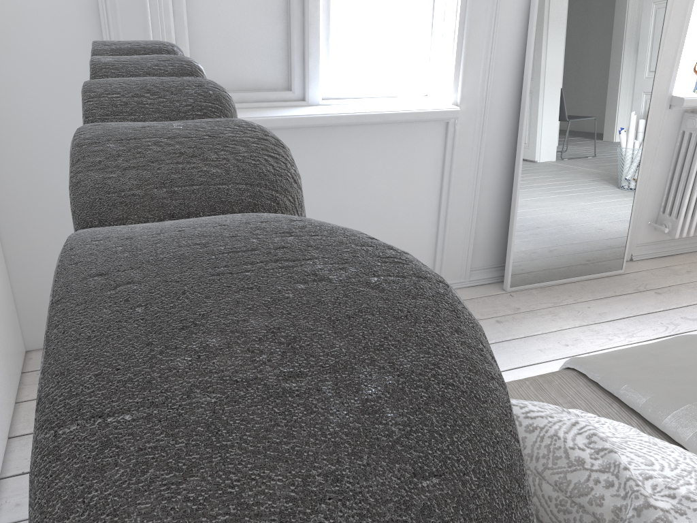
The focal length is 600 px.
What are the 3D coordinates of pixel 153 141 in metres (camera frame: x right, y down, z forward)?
(-0.09, -0.05, 0.27)

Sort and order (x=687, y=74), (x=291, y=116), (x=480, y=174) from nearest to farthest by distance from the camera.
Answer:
(x=291, y=116)
(x=480, y=174)
(x=687, y=74)

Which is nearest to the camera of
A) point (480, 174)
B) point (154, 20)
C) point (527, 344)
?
point (154, 20)

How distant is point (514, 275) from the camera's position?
2.71m

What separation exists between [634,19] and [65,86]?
219cm

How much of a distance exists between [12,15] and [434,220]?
5.50ft

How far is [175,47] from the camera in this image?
0.73 m

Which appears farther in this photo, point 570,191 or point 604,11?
point 570,191

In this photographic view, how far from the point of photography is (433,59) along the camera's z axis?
2.38 m

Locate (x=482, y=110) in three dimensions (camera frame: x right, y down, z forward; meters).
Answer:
(0.54, -0.60, 2.44)

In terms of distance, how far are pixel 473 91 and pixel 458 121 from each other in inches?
5.0

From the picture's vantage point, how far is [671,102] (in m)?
2.76

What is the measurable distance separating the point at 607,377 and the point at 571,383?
68 millimetres

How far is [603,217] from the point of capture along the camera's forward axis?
278 cm

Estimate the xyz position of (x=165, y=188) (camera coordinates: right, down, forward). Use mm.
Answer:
(-73, -28, 242)

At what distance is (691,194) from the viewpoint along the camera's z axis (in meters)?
2.91

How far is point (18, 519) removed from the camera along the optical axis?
151 centimetres

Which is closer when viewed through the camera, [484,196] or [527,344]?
[527,344]

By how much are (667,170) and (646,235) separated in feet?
1.11

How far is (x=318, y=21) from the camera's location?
2.16 metres

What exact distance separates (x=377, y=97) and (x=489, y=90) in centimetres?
45

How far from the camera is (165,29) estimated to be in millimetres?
2001

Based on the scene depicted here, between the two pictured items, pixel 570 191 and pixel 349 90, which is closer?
pixel 349 90
